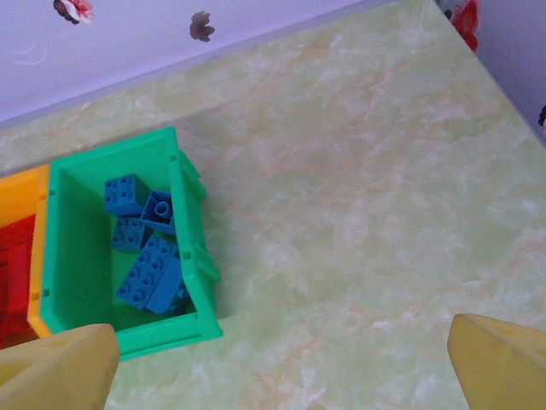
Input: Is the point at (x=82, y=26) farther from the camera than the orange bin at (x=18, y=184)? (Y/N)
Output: Y
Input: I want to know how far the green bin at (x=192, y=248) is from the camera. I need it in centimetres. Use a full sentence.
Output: The distance from the camera to the green bin at (x=192, y=248) is 25 cm.
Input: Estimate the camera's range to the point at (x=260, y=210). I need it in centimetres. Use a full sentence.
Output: The camera is separated from the point at (x=260, y=210) by 34 cm.
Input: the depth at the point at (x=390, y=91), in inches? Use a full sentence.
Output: Along the camera's viewing axis, the point at (x=390, y=91) is 15 in out.
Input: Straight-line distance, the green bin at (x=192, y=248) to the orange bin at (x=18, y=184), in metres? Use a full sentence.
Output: The actual distance between the green bin at (x=192, y=248) and the orange bin at (x=18, y=184) is close to 0.19 m.
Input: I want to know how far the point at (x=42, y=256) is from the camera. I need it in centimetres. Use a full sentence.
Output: The camera is separated from the point at (x=42, y=256) by 26 cm.
